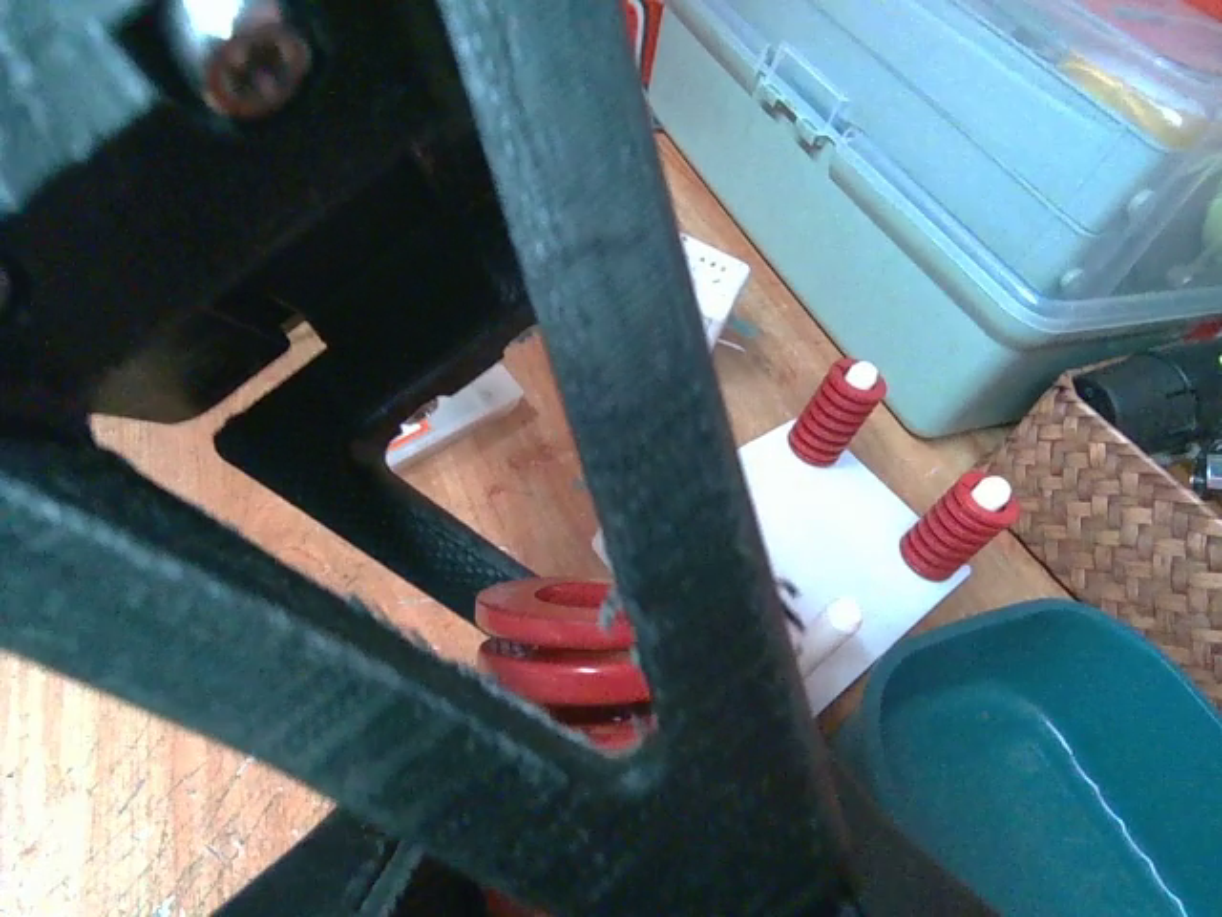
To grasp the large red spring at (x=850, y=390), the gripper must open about three centimetres.
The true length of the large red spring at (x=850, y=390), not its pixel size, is six centimetres.
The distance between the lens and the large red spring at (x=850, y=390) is thirty-six centimetres.
